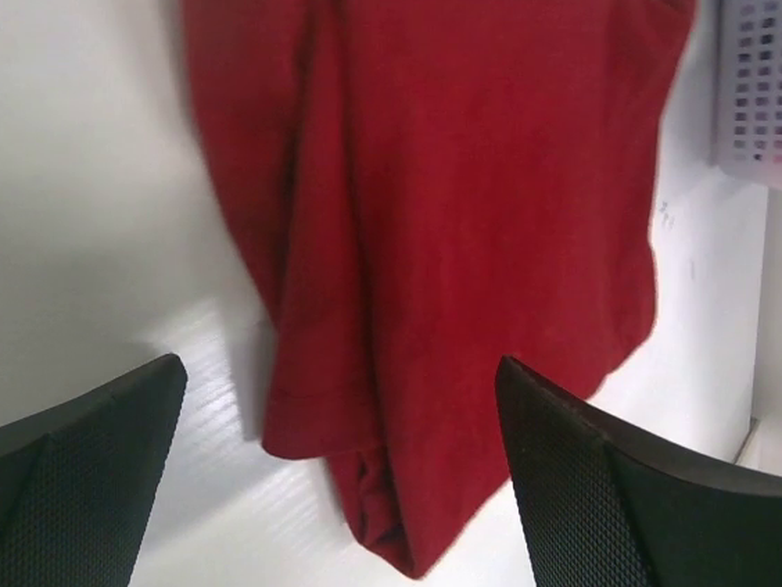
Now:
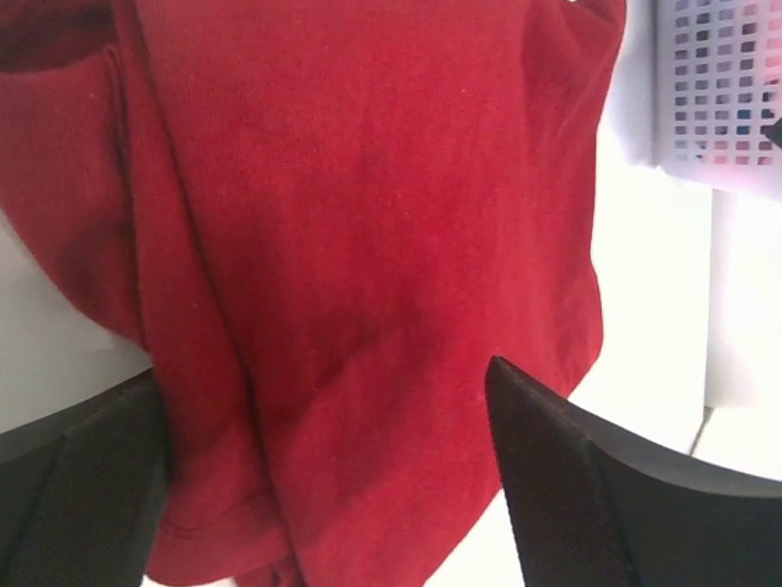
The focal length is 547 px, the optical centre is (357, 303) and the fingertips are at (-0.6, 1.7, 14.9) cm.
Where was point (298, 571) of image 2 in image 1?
[387, 466]
